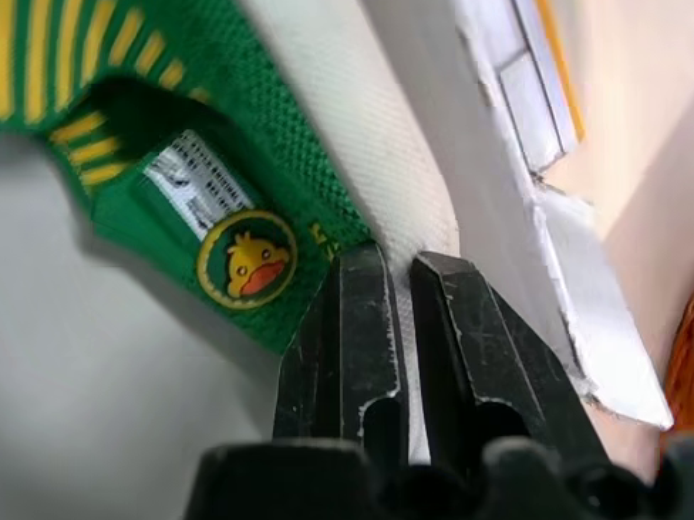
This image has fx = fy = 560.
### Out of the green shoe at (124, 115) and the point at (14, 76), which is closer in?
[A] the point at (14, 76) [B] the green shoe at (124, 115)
A

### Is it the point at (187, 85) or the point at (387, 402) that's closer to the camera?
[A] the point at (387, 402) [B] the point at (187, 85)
A

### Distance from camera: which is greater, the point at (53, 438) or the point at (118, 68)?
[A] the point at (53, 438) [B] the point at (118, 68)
A

